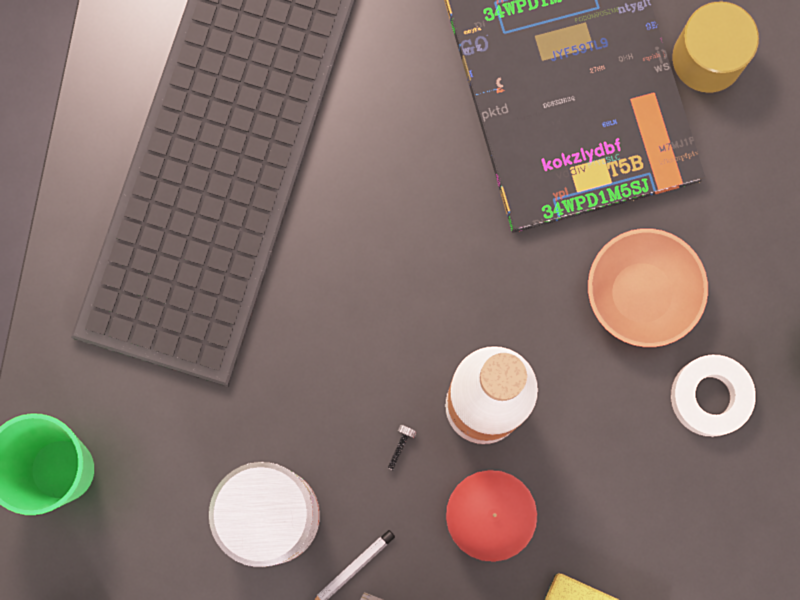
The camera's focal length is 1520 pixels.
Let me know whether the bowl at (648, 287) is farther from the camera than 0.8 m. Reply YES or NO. YES
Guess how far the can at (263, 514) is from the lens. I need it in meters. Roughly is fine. 1.1 m
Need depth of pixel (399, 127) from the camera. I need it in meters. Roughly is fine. 1.2 m
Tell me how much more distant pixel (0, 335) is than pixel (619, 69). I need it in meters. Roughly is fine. 0.8 m
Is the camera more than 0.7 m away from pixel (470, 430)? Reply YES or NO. YES
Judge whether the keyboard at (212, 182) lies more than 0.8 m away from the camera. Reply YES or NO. YES
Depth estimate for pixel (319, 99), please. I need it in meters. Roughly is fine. 1.2 m
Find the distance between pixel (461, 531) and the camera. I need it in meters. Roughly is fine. 1.1 m
